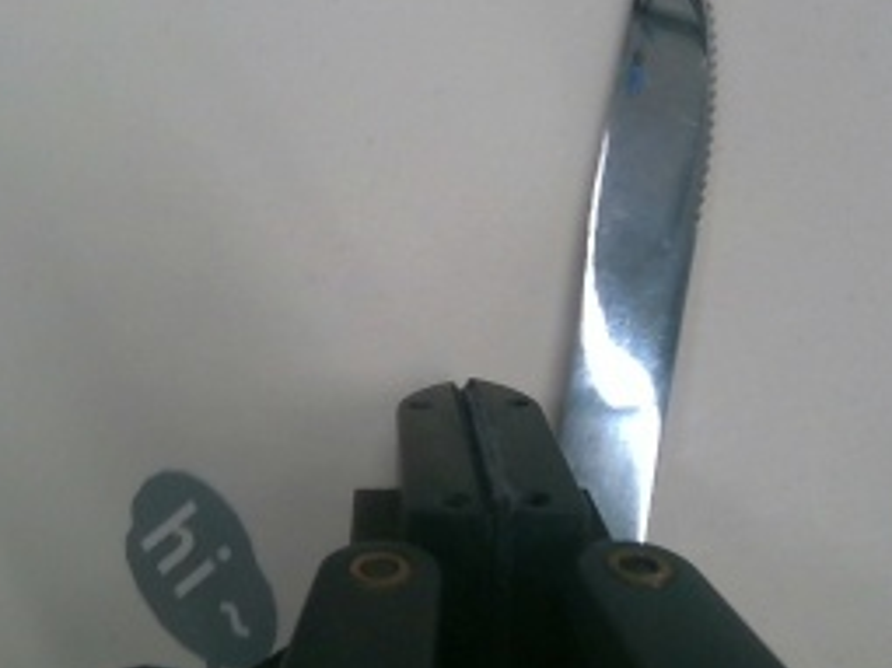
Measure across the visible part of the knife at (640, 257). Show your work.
Actual size ≈ 1.5 cm
Edge pixels: (586, 249), (687, 265)
Apparent size = √((687 − 586)² + (265 − 249)²) = 102 px
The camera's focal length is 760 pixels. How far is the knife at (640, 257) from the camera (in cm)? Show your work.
Depth = focal length × actual size / apparent size = 760 × 1.5 / 102 = 11.2 cm
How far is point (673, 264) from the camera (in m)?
0.113
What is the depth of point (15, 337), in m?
0.123
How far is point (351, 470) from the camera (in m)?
0.114
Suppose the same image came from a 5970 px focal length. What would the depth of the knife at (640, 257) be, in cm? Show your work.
Depth = focal length × actual size / apparent size = 5970 × 1.5 / 102 = 87.8 cm
